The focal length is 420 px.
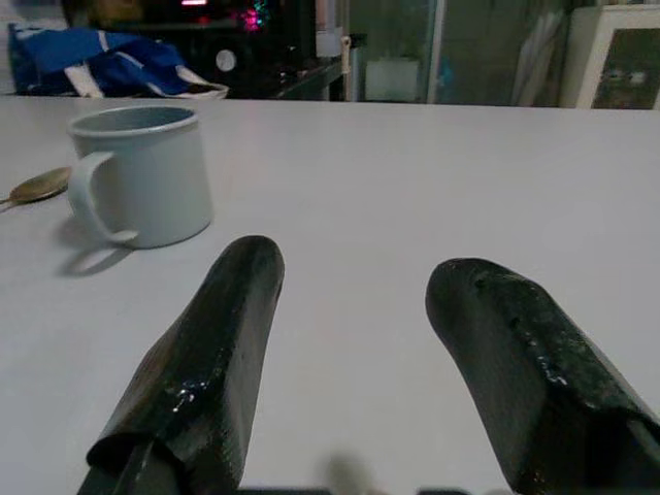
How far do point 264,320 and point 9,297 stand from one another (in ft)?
0.704

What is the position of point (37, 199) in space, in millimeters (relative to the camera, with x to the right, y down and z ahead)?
(-250, -37, 354)

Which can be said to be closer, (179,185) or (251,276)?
(251,276)

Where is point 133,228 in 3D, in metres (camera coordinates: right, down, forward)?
(-0.127, -0.009, 0.269)

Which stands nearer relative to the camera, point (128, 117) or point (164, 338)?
point (164, 338)

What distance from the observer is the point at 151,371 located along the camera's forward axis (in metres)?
0.061

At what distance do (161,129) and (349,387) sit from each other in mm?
190

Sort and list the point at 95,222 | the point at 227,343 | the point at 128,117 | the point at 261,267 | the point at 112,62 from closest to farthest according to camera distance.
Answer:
the point at 227,343, the point at 261,267, the point at 95,222, the point at 128,117, the point at 112,62

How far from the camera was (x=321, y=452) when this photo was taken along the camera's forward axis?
14.9 cm

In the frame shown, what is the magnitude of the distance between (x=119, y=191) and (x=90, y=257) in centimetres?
4.7

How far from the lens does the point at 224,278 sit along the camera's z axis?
0.079m

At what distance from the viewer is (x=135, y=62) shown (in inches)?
37.22

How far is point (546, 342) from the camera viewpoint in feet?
0.209

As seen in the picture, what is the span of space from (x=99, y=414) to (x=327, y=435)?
0.297 feet

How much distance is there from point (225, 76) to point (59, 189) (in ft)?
2.639

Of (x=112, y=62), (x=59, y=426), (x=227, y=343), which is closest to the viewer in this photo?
(x=227, y=343)

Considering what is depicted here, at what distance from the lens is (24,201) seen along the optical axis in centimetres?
34.8

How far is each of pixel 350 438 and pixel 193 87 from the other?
0.947 meters

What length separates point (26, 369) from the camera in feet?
0.604

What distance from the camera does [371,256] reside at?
10.21 inches

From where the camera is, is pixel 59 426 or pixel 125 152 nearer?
pixel 59 426

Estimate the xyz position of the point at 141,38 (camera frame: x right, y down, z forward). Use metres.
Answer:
(-0.427, -0.461, 0.939)

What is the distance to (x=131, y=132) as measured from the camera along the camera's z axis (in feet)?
0.804
